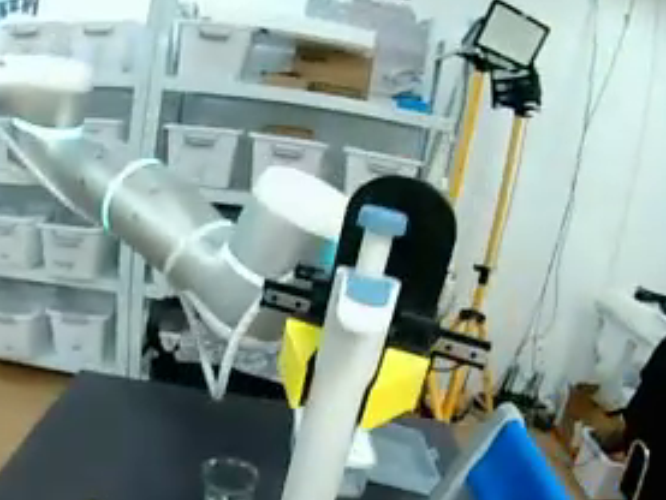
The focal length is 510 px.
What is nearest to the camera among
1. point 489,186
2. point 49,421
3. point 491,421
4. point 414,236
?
point 414,236

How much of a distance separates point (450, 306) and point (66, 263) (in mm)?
1797

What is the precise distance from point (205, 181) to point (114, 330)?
2.598 ft

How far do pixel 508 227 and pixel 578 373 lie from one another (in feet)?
3.311

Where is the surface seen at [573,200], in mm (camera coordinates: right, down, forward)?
(1279, -302, 2497)

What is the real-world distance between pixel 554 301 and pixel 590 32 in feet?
4.952

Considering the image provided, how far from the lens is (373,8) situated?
2256 mm

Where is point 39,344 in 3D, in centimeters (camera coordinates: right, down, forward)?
(-132.3, 39.1, 199.1)

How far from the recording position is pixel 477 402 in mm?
2550

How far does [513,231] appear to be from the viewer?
251.3 centimetres

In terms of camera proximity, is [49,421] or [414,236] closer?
[414,236]

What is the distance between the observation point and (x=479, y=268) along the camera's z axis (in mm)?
2083

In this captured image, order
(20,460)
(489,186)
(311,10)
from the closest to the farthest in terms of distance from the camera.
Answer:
1. (20,460)
2. (311,10)
3. (489,186)

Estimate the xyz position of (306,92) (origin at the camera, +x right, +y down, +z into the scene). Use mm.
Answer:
(-88, -584, 1814)

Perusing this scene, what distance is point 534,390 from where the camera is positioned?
268.0 centimetres

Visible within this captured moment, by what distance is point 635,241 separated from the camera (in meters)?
2.579

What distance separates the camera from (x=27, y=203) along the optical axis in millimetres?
2082

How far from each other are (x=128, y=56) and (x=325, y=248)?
1765 millimetres

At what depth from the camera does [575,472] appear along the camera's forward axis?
2047 millimetres

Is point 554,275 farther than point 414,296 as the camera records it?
Yes

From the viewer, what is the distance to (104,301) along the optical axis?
2.114 m

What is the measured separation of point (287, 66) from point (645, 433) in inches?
79.73

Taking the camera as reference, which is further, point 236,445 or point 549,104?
point 549,104
